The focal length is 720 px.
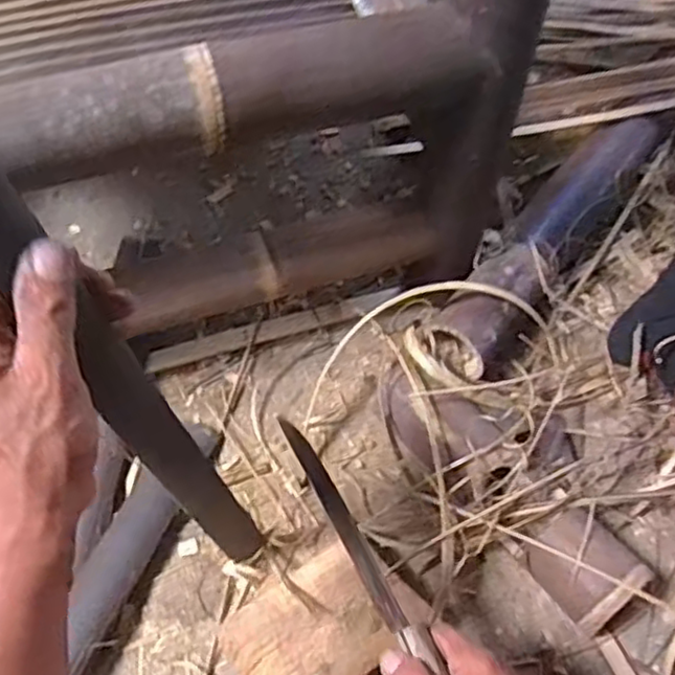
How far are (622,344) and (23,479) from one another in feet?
2.109

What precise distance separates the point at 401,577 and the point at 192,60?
1.475 feet

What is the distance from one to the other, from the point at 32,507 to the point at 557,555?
0.460 m

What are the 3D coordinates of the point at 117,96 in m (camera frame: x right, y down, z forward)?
(-0.142, -0.153, 0.498)

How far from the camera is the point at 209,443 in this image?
2.378 feet

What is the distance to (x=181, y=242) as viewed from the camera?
0.837 meters

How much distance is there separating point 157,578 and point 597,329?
54.2 cm

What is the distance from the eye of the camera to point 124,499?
27.33 inches

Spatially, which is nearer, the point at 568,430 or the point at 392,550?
the point at 392,550

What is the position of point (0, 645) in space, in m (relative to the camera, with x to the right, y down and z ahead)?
(-0.147, 0.135, 0.303)

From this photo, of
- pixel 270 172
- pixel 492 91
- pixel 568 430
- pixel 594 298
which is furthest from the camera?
pixel 270 172

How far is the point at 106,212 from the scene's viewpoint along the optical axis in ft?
2.885

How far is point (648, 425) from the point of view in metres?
0.745

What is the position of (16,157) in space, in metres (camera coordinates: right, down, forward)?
(-0.204, -0.111, 0.484)

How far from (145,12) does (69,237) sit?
33.3 cm

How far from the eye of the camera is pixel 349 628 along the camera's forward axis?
604mm

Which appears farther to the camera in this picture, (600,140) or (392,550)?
(600,140)

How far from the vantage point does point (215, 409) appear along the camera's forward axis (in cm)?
75.3

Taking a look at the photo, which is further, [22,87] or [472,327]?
[472,327]

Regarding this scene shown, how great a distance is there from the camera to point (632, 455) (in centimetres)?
72.1

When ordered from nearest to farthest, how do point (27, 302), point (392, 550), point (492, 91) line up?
point (27, 302) < point (492, 91) < point (392, 550)

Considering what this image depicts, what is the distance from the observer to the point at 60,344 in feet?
1.101

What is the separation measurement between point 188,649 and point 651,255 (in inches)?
25.73
